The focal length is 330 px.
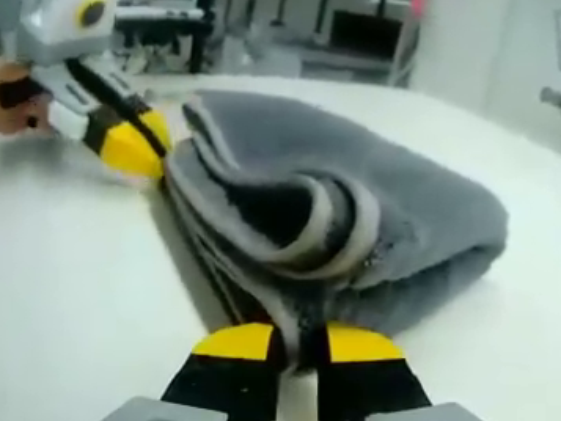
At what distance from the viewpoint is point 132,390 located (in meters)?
0.107

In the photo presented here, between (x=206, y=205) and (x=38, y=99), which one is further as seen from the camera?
(x=38, y=99)

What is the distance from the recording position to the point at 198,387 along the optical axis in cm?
7.3

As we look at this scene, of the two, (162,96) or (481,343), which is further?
(162,96)

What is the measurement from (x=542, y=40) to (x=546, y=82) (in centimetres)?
33.3

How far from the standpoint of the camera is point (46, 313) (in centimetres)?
12.3

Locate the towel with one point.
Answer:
(377,205)

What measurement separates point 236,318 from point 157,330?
36 mm

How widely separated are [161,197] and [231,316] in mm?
115

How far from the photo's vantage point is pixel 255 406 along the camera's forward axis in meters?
0.069

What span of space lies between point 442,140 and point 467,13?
236.1cm

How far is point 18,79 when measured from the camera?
6.90 inches

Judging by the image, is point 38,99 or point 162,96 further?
point 162,96

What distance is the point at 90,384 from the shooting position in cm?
10.3

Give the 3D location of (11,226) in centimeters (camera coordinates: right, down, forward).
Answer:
(-17.0, 1.7, 16.1)

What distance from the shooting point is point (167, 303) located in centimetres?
15.0

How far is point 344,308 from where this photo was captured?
11.5 cm

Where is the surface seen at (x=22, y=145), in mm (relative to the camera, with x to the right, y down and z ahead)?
(-255, -55, 252)
